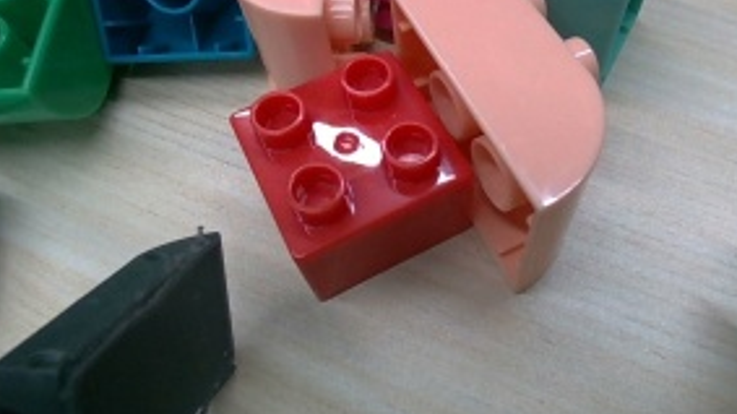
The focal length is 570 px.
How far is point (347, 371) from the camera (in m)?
0.096
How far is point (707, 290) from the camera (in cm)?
10.3
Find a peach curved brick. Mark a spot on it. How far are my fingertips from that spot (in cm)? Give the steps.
Where the fingertips would meet: pixel (486, 248), depth ≈ 11.2 cm
Peach curved brick: pixel (506, 76), depth ≈ 8.5 cm
Ahead = object depth - fingertip depth = 8.5 - 11.2 = -2.7 cm
Right of the fingertips ≈ 0.1 cm
Down from the fingertips ≈ -2.7 cm
Total distance = √(ahead² + right² + down²) = √((-2.7)² + 0.1² + (-2.7)²) = 3.8 cm
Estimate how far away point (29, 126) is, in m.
0.122
